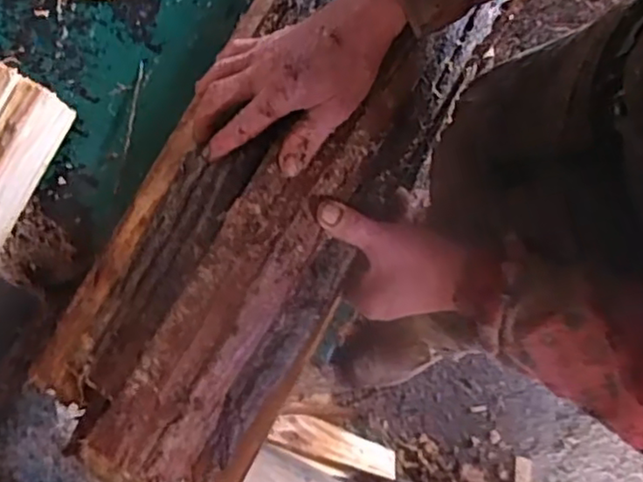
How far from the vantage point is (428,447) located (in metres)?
1.35

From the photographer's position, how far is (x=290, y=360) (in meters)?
0.50

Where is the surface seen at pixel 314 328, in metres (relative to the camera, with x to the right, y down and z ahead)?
(-0.006, 0.065, 0.501)

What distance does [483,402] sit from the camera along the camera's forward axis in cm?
138.1

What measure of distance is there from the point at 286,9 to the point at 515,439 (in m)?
1.12

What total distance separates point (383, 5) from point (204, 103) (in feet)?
0.50

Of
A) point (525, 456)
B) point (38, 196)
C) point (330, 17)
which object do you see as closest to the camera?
point (330, 17)

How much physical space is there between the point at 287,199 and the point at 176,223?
0.300 feet

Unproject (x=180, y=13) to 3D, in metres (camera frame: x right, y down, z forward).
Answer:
(-0.131, -0.210, 0.570)

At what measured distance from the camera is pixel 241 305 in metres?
0.46

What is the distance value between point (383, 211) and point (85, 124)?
27.5cm

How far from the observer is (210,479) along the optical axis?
1.593 feet

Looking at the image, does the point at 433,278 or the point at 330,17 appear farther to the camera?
the point at 433,278

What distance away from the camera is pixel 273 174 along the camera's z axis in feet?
1.52

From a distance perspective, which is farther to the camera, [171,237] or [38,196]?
[38,196]

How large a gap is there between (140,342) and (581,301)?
30.2cm

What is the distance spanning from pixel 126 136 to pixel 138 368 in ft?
0.68

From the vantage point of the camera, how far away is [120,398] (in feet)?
1.47

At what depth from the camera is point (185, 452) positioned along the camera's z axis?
45.4cm

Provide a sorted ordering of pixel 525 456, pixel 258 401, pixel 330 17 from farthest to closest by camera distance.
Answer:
pixel 525 456, pixel 258 401, pixel 330 17

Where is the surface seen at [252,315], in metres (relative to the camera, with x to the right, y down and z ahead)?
(-0.051, 0.052, 0.468)

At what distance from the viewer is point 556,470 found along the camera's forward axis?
54.22 inches

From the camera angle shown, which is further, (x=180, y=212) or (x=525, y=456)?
(x=525, y=456)
